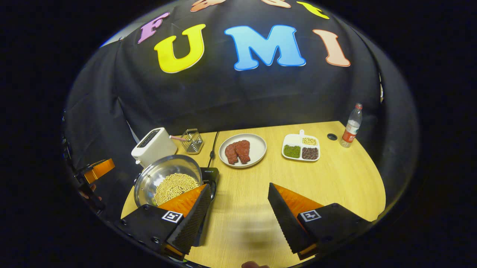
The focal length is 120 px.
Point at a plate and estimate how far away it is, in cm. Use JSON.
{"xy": [257, 142], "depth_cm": 53.9}
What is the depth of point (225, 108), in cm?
62.1
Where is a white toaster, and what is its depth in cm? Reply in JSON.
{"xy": [156, 146], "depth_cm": 45.6}
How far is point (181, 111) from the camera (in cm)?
64.5
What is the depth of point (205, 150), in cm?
57.6
